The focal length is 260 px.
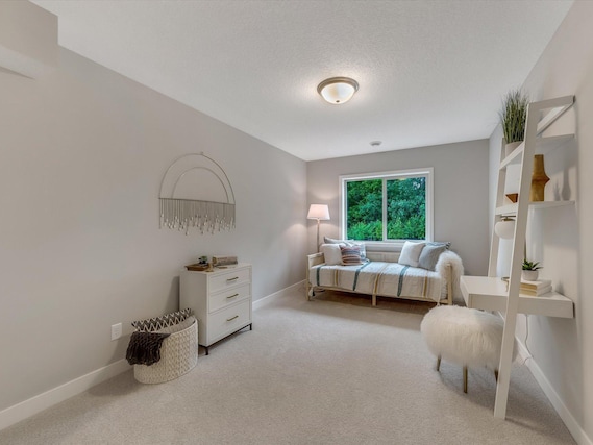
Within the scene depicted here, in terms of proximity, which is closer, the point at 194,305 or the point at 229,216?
the point at 194,305

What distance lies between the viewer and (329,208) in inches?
187

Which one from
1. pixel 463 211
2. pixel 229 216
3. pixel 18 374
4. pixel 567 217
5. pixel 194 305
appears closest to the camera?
pixel 567 217

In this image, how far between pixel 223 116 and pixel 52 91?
4.70ft

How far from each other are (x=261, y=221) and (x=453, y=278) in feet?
8.60

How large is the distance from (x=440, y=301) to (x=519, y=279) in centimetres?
193

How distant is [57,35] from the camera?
65.1 inches

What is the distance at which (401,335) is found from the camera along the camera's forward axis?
2.64 meters

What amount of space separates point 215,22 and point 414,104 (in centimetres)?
196

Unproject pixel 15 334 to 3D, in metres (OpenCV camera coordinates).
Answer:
(-1.69, 0.67, 1.65)

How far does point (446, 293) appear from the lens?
3.09 m

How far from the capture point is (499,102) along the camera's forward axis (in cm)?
244

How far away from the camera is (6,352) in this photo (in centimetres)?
162

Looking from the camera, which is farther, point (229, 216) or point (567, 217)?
point (229, 216)

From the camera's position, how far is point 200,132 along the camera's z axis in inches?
111

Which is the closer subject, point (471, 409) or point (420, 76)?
point (471, 409)

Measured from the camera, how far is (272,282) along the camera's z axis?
3.90 metres

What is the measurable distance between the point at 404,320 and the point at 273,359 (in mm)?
1714

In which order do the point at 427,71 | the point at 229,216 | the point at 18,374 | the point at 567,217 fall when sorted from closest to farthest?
the point at 567,217 < the point at 18,374 < the point at 427,71 < the point at 229,216

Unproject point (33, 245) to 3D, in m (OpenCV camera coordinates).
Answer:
(-1.65, 0.14, 1.72)

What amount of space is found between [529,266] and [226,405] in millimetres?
2141

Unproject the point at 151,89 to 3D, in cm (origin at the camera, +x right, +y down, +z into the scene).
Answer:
(-129, -120, 238)

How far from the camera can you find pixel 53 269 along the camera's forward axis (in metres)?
1.80
